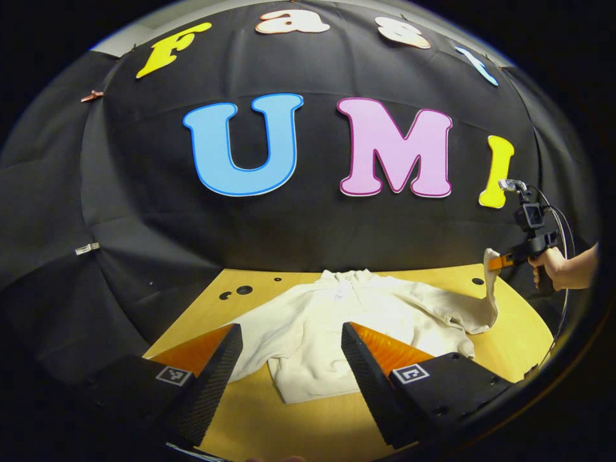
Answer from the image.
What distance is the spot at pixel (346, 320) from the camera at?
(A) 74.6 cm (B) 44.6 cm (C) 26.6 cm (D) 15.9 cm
(B) 44.6 cm
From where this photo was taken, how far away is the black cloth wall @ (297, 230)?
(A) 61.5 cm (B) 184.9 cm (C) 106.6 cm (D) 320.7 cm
(A) 61.5 cm
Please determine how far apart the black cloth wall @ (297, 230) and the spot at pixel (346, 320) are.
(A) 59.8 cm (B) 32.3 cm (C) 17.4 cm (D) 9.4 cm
(B) 32.3 cm
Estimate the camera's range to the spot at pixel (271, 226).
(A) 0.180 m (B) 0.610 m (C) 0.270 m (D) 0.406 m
(B) 0.610 m
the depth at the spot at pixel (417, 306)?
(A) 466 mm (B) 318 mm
(A) 466 mm
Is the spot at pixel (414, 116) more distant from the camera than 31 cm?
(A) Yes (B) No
(A) Yes
